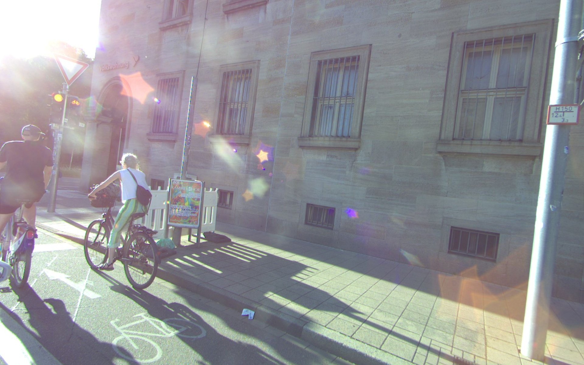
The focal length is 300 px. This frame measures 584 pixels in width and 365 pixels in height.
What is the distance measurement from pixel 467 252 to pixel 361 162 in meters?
2.82

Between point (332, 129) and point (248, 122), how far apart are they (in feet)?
8.78

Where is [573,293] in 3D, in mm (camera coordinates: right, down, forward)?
(4706, 1658, 5044)

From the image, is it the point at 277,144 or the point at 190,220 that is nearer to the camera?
the point at 190,220

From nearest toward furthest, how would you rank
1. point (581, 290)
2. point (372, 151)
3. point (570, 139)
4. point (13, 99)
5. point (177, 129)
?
point (570, 139) → point (581, 290) → point (372, 151) → point (177, 129) → point (13, 99)

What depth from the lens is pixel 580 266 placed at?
198 inches

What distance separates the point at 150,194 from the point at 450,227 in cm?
551

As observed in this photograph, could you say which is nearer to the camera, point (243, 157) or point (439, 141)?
point (439, 141)

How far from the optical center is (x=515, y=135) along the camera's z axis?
5.84m

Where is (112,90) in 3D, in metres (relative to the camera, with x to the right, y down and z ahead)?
(-8.09, -4.31, 13.41)

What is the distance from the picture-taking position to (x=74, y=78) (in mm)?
8382

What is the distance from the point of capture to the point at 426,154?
6.33 m

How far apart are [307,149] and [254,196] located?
207 centimetres

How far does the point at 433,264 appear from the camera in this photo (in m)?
6.15

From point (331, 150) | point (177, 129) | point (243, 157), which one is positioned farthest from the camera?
point (177, 129)

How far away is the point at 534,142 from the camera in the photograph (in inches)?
213

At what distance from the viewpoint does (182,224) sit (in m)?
5.77

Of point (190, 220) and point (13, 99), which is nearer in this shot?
point (190, 220)

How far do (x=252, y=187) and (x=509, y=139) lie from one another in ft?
20.3

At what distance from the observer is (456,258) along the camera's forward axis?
594 cm

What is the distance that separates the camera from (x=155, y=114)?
1130cm

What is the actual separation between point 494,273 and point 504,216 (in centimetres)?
105

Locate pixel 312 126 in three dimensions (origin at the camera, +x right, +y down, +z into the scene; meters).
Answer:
(0.50, -1.64, 7.93)
